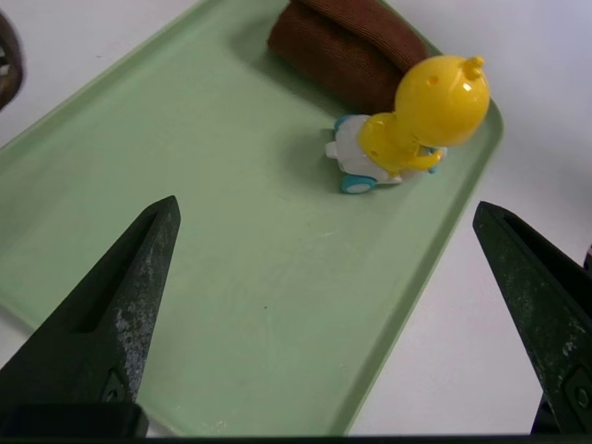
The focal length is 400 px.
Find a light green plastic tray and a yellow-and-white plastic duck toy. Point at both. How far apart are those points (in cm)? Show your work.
Light green plastic tray: pixel (198, 125), depth: about 28.6 cm
Yellow-and-white plastic duck toy: pixel (390, 145), depth: about 27.3 cm
Gap in the image plane: about 13.6 cm
Depth gap = 28.6 - 27.3 = 1.3 cm
Straight-line distance = sqrt(gap in the image plane^2 + depth gap^2) = sqrt(13.6^2 + 1.3^2) = 13.7 cm
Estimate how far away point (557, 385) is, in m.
0.083
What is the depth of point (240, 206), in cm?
27.9
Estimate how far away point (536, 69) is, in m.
0.442
